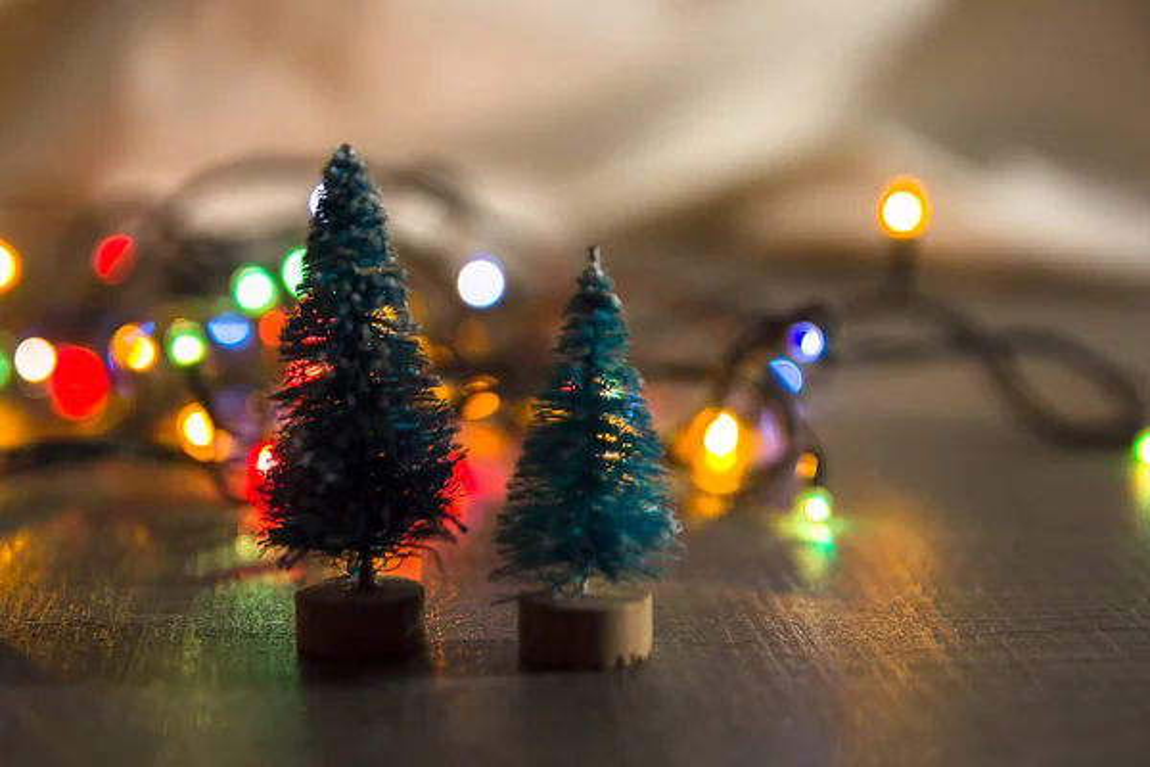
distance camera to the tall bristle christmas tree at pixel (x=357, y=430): 0.33 metres.
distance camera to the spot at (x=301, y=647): 0.34 metres.
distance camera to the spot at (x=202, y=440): 0.46 metres.
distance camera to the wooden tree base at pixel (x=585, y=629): 0.33 metres.
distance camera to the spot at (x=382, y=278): 0.34 metres.
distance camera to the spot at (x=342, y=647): 0.33 metres.
